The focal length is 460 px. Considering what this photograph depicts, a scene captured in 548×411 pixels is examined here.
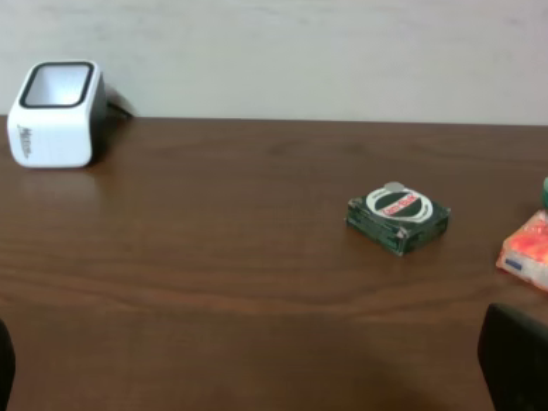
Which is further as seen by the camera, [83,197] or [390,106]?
[390,106]

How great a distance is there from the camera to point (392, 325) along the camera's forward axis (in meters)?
0.325

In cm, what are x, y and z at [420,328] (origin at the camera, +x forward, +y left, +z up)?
(32.4, -9.9, -8.4)

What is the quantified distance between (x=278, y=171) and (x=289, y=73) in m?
0.157

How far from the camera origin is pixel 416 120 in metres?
0.622

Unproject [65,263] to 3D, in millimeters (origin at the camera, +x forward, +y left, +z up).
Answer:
(361, 170, -48)

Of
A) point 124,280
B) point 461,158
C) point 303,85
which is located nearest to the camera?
point 124,280

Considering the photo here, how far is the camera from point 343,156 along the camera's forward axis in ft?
1.750

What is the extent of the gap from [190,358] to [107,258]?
0.125 metres

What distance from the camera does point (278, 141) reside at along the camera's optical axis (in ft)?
1.855

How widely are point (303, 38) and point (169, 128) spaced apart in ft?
0.673

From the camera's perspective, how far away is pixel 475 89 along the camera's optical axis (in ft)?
1.968

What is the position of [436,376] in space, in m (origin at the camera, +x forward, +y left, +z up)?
(0.292, -0.098, -0.105)

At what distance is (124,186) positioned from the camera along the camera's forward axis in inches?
18.22

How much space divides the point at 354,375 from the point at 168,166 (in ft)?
1.008

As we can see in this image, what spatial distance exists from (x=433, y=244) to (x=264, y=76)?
31.0 centimetres

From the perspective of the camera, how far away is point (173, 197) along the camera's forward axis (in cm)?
44.8

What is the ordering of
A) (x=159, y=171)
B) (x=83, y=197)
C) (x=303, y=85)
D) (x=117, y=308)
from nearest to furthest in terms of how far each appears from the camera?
1. (x=117, y=308)
2. (x=83, y=197)
3. (x=159, y=171)
4. (x=303, y=85)

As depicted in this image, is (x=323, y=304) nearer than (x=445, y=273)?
Yes

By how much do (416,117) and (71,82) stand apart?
1.435 ft

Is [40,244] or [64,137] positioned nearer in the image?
[40,244]

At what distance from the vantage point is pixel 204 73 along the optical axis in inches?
23.03

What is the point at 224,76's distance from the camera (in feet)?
1.928
